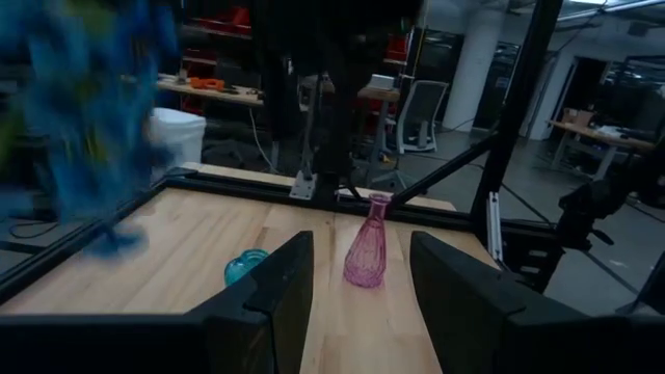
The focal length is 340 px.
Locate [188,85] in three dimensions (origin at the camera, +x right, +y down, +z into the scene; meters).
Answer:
(-1.213, -0.866, 2.776)

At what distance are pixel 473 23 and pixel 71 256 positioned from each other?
5.400 metres

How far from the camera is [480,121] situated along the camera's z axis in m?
5.409

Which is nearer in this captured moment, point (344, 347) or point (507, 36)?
point (344, 347)

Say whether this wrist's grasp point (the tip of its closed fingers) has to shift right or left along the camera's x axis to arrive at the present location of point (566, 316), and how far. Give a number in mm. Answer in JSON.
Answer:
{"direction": "right", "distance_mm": 31}

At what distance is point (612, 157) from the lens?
397.5 centimetres

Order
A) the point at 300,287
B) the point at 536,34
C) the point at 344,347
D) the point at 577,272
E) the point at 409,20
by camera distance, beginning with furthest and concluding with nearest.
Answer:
the point at 577,272
the point at 536,34
the point at 344,347
the point at 409,20
the point at 300,287

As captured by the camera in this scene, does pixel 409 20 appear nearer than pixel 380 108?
Yes

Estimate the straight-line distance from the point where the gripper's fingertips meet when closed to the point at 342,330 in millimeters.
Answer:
370

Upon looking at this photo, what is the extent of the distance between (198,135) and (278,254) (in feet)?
8.300

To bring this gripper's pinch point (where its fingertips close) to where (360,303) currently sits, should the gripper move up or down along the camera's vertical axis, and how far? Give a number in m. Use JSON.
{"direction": "down", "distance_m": 0.149}

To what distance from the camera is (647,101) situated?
4.191 metres

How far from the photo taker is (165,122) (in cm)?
222.7

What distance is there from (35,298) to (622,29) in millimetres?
6329

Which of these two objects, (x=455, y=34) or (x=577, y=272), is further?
(x=455, y=34)

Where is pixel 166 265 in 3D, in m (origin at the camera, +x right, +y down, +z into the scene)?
(-0.256, 0.115, 0.510)

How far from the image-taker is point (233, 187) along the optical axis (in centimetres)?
78.7

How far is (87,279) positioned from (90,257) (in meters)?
0.057

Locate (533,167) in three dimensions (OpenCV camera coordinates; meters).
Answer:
(3.070, -0.343, 5.157)

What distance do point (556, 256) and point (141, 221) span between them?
901mm

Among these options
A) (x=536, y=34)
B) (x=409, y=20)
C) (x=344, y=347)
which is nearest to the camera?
(x=409, y=20)

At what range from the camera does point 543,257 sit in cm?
78.9

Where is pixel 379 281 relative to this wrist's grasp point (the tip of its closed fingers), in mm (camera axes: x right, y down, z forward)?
(62, 128, 433)

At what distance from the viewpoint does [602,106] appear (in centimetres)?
465.8

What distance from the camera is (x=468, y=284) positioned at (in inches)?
2.77

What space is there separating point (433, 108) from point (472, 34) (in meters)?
2.639

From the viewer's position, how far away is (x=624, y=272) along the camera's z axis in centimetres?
250.3
